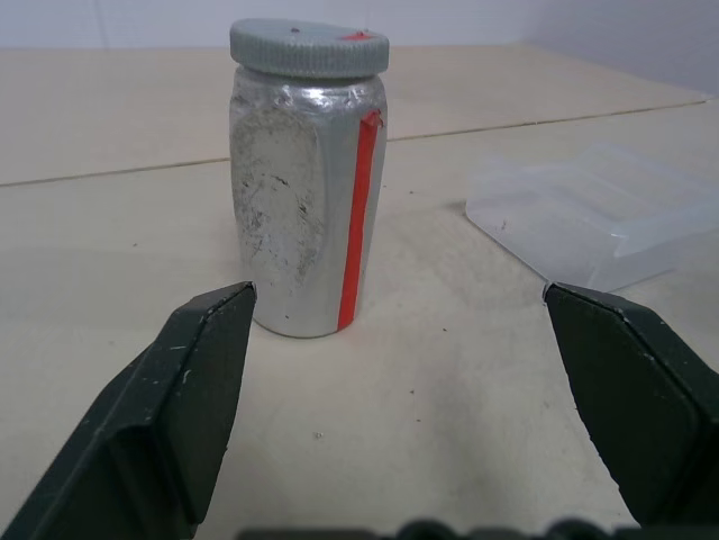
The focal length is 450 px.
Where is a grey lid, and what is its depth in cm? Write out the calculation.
Pixel: (267, 45)
Endpoints: (230, 41), (388, 58)
Size in the image = √((388 - 230)² + (58 - 41)²) = 159 px
True size ≈ 4.6 cm
Distance from the camera = focal length × true size / size in the image = 450 × 4.6 / 159 = 13.0 cm
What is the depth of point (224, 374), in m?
0.081
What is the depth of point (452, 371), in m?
0.171
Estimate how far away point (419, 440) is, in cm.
14.5
